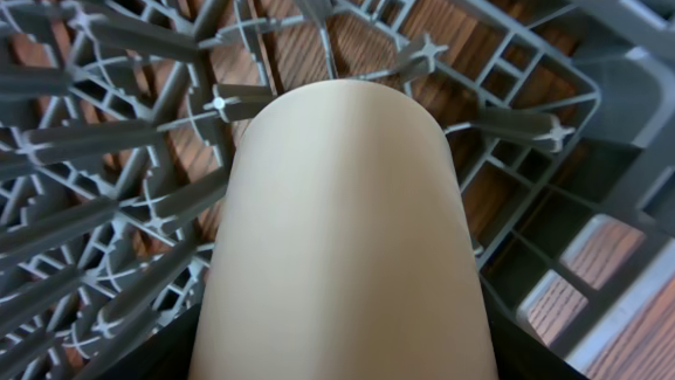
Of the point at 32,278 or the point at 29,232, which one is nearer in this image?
the point at 29,232

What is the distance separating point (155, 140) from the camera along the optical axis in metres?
0.220

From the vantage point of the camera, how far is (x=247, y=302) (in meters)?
0.069

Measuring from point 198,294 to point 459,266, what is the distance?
0.645ft

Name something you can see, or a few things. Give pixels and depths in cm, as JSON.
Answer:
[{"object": "cup", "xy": [344, 235], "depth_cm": 7.0}]

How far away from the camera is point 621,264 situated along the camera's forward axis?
145mm

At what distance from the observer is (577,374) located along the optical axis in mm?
61

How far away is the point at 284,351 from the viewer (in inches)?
2.43

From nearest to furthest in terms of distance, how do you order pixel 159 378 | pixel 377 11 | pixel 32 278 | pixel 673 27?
pixel 159 378 < pixel 673 27 < pixel 377 11 < pixel 32 278

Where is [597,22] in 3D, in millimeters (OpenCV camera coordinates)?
(129, -83, 184)

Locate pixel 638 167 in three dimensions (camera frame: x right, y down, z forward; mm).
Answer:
(132, -10, 164)

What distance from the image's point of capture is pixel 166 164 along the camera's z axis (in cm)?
22.9

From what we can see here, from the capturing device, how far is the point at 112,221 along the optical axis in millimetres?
228

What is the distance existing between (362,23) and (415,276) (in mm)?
175

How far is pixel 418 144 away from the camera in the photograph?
0.089m

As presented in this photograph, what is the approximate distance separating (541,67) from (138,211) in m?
0.251

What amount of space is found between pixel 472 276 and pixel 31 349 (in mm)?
278

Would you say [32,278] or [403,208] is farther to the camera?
[32,278]
